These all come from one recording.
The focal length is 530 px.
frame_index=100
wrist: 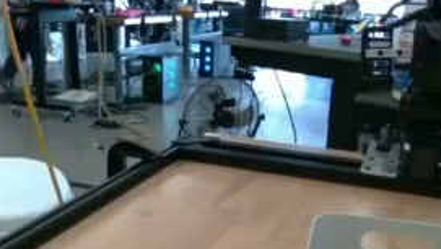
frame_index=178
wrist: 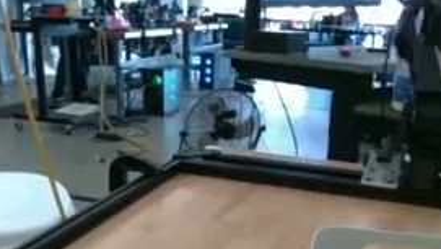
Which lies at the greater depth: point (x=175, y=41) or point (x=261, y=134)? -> point (x=175, y=41)
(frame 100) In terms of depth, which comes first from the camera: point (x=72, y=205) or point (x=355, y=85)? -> point (x=72, y=205)
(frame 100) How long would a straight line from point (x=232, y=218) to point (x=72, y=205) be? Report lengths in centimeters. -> 18.7 centimeters
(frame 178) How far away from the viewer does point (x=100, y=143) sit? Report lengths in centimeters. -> 397.5 centimeters
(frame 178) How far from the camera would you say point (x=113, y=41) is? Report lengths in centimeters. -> 448.8 centimeters
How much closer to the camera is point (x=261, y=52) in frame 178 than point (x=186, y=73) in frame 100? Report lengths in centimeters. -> 351.4 centimeters
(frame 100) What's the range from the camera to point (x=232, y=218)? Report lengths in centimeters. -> 62.3 centimeters
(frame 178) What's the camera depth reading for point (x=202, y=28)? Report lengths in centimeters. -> 472.4 centimeters
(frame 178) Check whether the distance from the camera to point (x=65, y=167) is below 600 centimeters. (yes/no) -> yes
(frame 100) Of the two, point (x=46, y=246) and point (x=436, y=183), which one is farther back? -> point (x=436, y=183)
